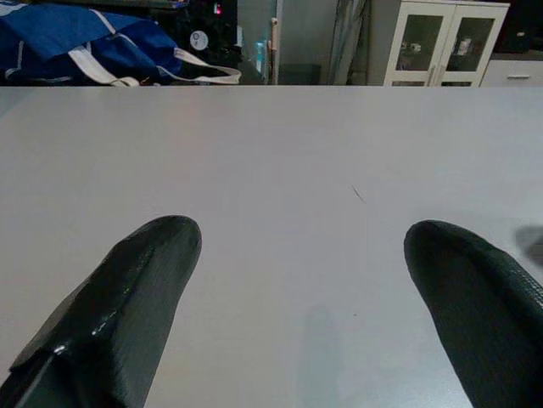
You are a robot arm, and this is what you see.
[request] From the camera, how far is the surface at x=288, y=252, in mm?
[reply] 260 millimetres
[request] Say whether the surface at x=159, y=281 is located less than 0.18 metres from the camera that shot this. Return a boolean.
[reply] true
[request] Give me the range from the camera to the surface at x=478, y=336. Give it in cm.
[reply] 7.2 centimetres
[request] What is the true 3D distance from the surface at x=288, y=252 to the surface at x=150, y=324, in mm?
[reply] 193 millimetres
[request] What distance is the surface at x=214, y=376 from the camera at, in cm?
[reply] 17.7 centimetres
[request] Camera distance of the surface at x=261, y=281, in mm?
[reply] 235 millimetres
